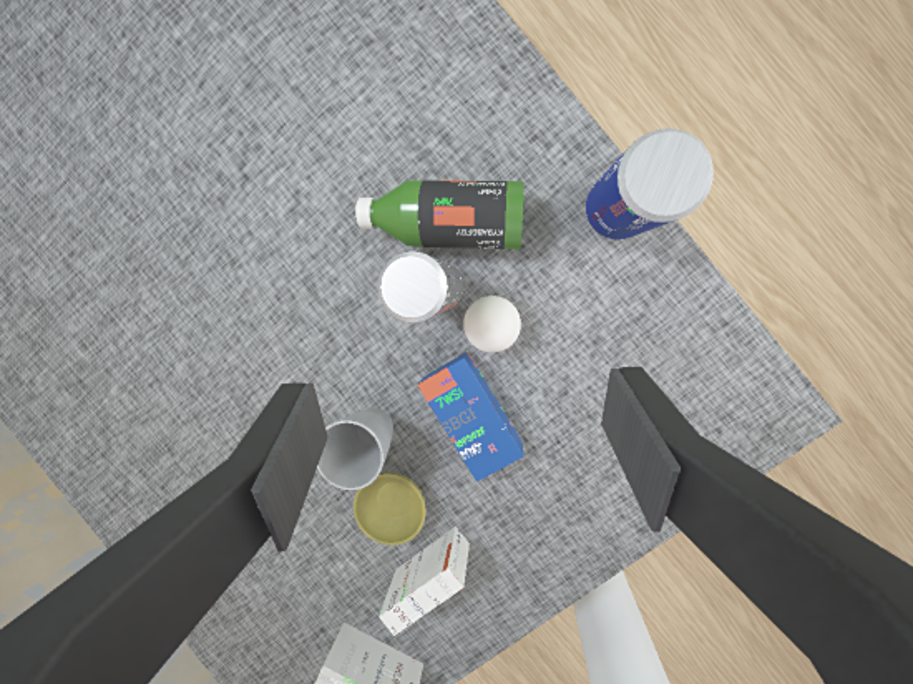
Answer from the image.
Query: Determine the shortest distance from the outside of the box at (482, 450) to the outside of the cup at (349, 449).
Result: ~2.0 inches
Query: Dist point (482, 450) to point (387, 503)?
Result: ~5.6 inches
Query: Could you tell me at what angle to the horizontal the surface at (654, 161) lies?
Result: ~0°
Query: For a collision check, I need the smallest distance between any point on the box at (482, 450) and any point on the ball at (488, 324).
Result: ~0.5 inches
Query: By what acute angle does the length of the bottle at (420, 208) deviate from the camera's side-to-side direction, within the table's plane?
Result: ~2°
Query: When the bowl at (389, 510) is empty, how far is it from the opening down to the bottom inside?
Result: ~0.8 inches
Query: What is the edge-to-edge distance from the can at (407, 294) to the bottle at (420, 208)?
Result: ~0.5 inches
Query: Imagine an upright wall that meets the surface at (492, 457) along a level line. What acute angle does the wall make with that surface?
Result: ~90°
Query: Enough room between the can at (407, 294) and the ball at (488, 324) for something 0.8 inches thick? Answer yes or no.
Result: No
